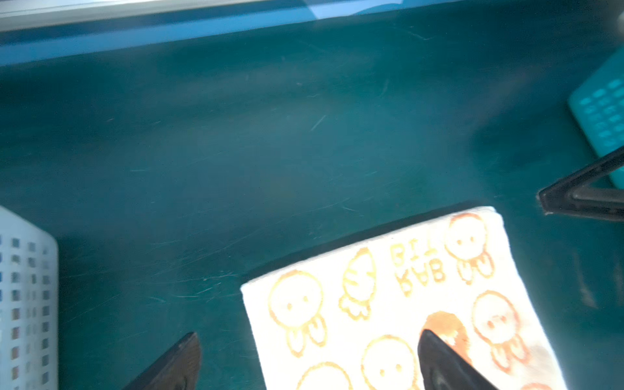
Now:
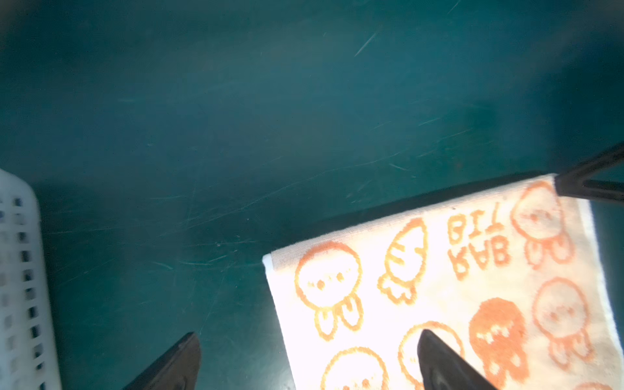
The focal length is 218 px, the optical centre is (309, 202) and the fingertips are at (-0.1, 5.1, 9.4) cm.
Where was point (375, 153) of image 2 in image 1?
[330, 200]
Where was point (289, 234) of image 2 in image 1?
[263, 267]
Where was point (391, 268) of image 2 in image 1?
[348, 290]
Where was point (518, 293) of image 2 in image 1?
[457, 306]
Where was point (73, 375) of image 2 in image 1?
out of view
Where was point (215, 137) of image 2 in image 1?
[204, 194]
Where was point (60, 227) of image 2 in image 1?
[73, 271]
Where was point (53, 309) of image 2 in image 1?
[60, 343]
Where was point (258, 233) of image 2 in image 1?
[237, 268]
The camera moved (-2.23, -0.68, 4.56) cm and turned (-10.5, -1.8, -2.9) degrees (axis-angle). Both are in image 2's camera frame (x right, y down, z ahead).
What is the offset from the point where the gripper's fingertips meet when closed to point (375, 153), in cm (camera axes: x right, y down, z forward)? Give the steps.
Same point in image 1: (330, 200)
Lens distortion: small
Without the rotation = (330, 200) rotated by (10.5, 1.8, 2.9) degrees = (339, 161)
Shift in x = 339 − 375 = -36 px
Pixels from centre = 339 − 309 = 30 px
Depth = (focal length × move right − pixels from centre × move ahead) / shift = (218 × (-2.23) − 30 × 4.56) / (-36) = (-486.14 − 136.8) / (-36) = -622.94 / (-36) = 17.3 cm
Right of the camera ≈ 5.3 cm
Down from the camera ≈ -3.6 cm
Offset = (right, down, depth) − fingertips = (5.3, -3.6, 17.3) − (-0.1, 5.1, 9.4) = (5.4, -8.7, 7.9) cm
If I closed now, would that point be between the fingertips? no
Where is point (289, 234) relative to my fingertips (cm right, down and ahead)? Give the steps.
Same point in image 1: (263, 267)
Lens distortion: small
Without the rotation = (263, 267) rotated by (10.5, 1.8, 2.9) degrees = (270, 223)
Shift in x = 270 − 289 = -19 px
Pixels from centre = 270 − 309 = -39 px
Depth = (focal length × move right − pixels from centre × move ahead) / shift = (218 × (-2.23) − (-39) × 4.56) / (-19) = (-486.14 − (-177.84)) / (-19) = -308.3 / (-19) = 16.2 cm
Right of the camera ≈ -1.5 cm
Down from the camera ≈ 2.2 cm
Offset = (right, down, depth) − fingertips = (-1.5, 2.2, 16.2) − (-0.1, 5.1, 9.4) = (-1.4, -2.9, 6.8) cm
If I closed now, would that point be between the fingertips? no
